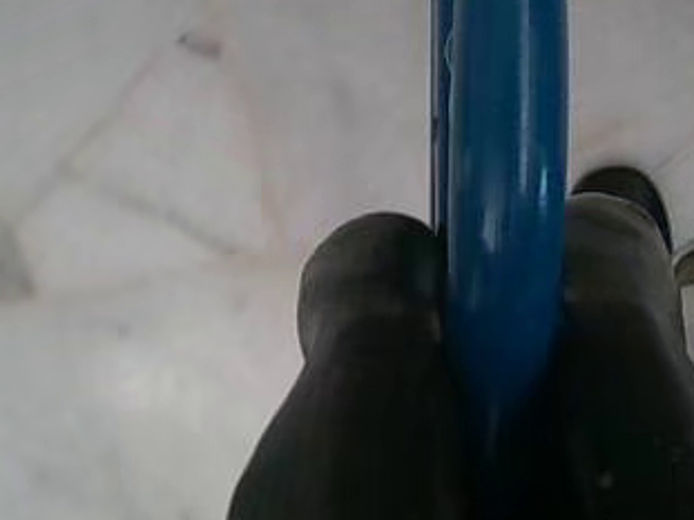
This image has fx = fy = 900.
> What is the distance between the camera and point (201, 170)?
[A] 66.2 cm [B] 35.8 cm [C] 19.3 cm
[A]
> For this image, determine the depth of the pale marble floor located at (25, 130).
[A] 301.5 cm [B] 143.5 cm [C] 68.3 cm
[C]
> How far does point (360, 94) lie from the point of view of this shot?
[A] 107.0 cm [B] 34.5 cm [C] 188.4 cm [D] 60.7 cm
[D]
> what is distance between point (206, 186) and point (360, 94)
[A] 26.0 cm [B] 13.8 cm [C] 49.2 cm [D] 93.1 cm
[B]
